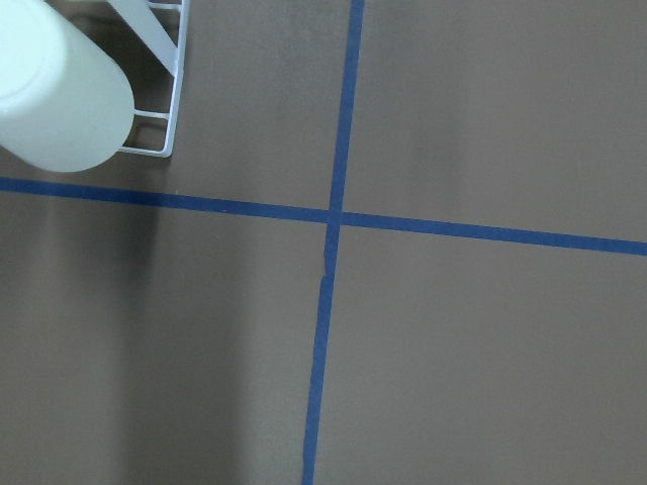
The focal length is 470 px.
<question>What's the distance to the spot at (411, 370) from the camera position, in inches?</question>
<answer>13.7 in.</answer>
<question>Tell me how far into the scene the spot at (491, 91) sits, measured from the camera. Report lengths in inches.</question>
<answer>13.8 in.</answer>
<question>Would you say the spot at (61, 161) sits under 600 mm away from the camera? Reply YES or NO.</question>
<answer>YES.</answer>
